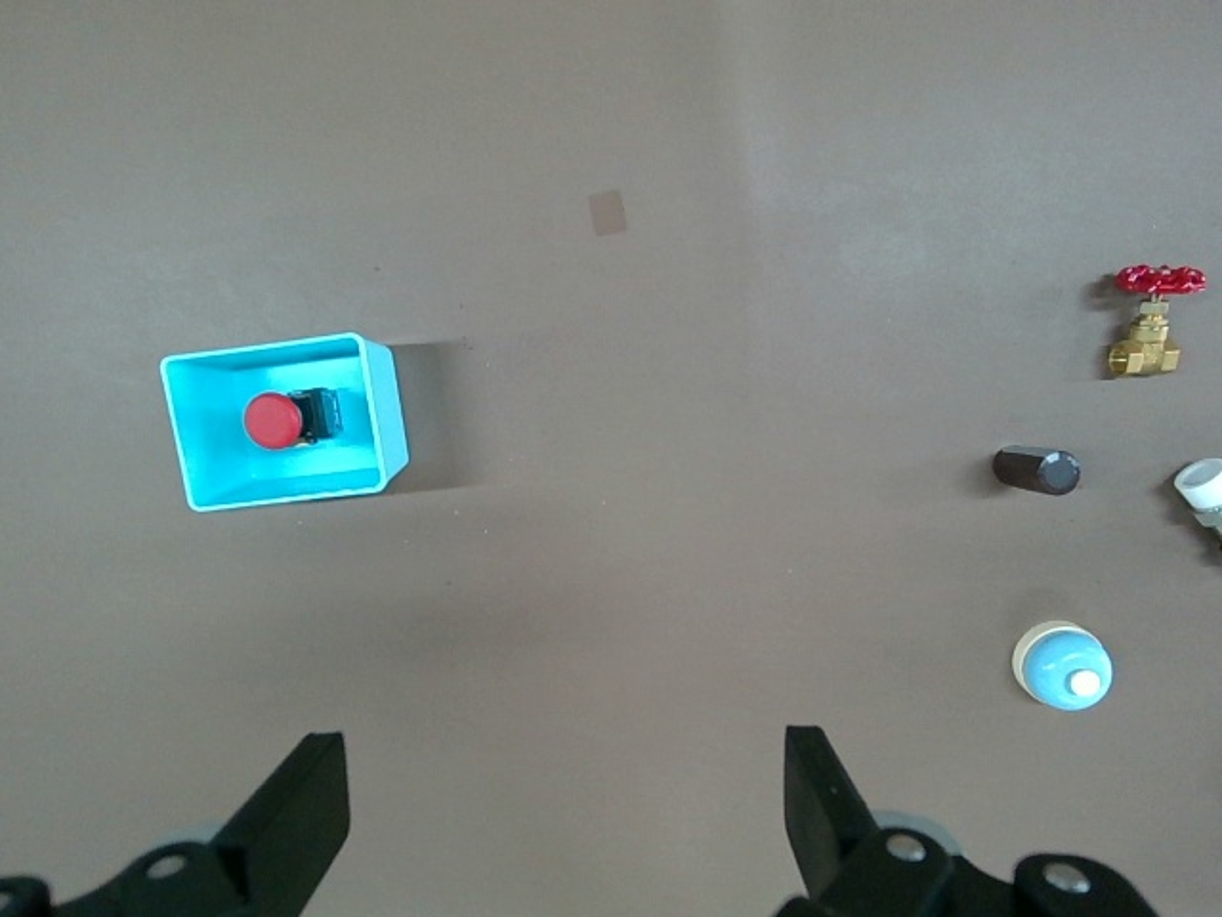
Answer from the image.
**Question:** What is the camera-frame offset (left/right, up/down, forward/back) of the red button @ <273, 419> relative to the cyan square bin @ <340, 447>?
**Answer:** 1.6 centimetres left, 1.7 centimetres up, 8.0 centimetres back

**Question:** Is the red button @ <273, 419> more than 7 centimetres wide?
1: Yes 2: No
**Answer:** 2

